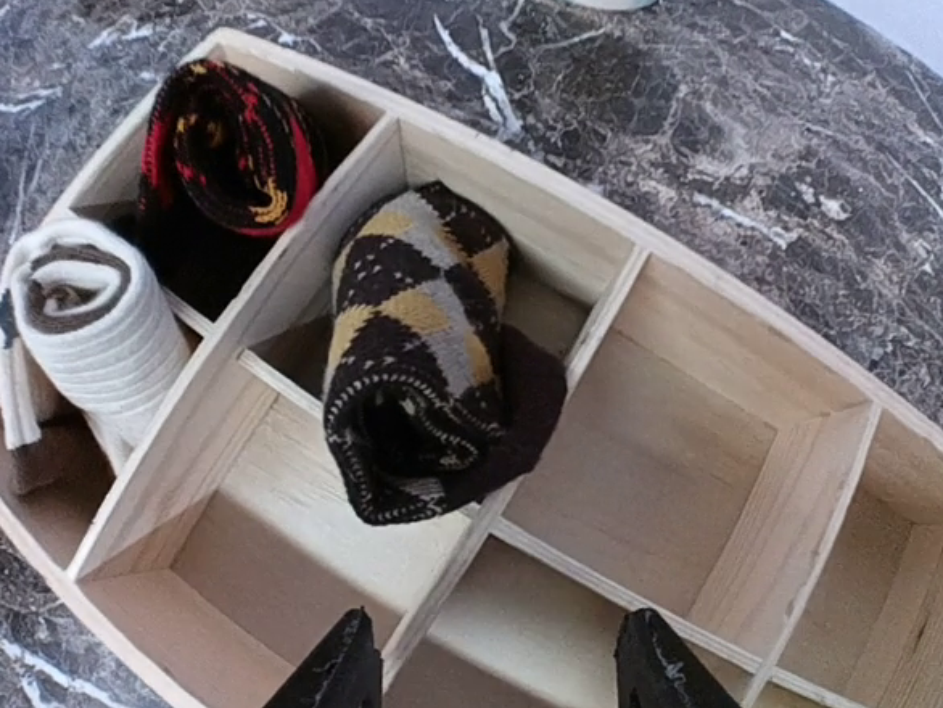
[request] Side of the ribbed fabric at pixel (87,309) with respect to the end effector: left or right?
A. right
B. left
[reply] B
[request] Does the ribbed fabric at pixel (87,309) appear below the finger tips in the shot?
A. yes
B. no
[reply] B
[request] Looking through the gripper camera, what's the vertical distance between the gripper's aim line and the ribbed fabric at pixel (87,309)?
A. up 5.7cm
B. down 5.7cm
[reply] A
